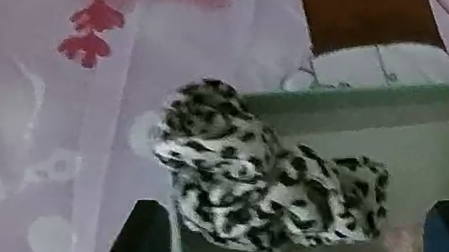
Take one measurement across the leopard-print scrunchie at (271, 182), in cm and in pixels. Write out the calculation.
Real size ≈ 7.6 cm
Edges: (156, 130), (368, 241)
Apparent size = √((368 - 156)² + (241 - 130)²) = 239 px
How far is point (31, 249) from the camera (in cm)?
16.5
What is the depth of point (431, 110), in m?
0.23
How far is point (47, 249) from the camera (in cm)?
16.7
